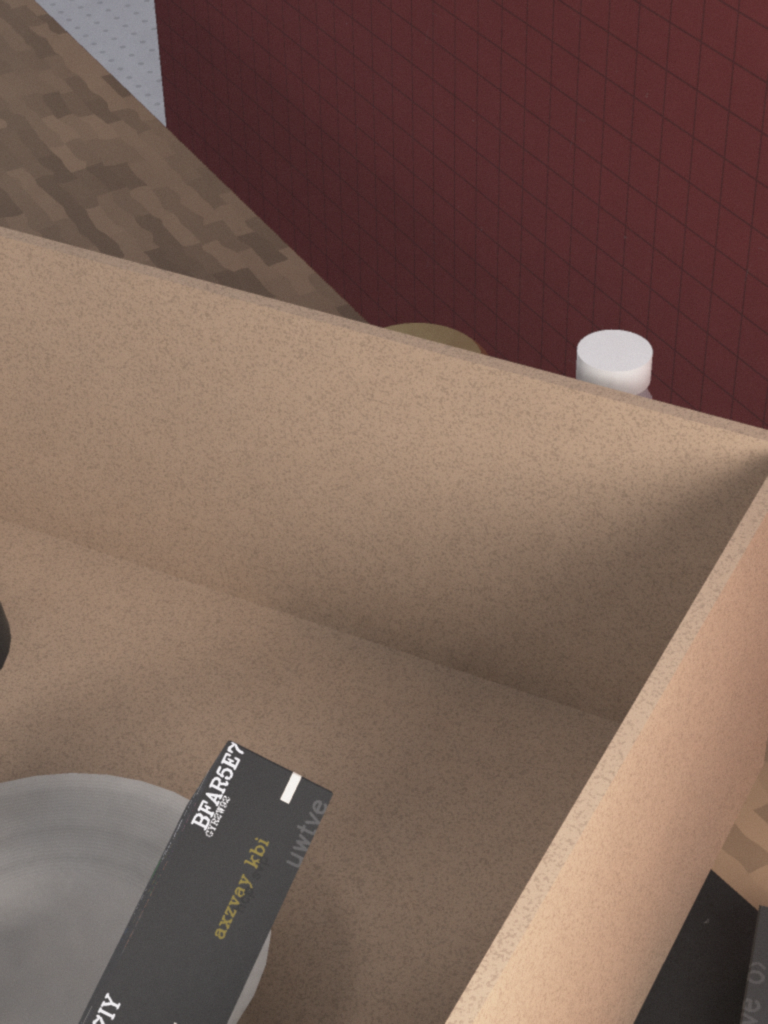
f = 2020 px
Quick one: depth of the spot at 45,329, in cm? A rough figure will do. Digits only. 89
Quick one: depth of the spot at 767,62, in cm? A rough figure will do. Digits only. 103
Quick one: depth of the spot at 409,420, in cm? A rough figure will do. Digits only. 82
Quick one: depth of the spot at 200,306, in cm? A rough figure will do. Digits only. 84
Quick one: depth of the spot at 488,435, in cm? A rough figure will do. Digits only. 81
